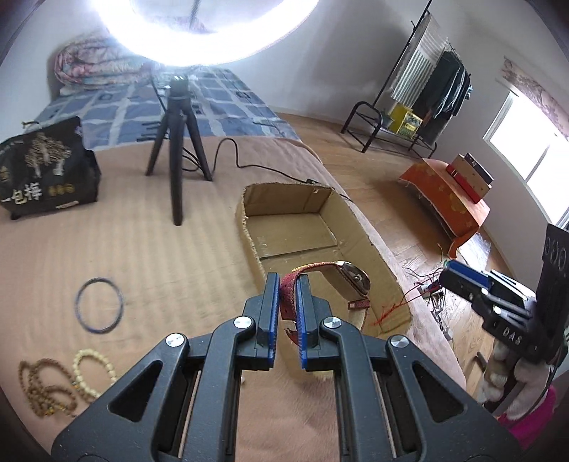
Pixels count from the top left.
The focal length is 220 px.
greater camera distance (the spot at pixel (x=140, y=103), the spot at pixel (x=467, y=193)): the spot at pixel (x=467, y=193)
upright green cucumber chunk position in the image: not found
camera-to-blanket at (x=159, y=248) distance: 25.7 cm
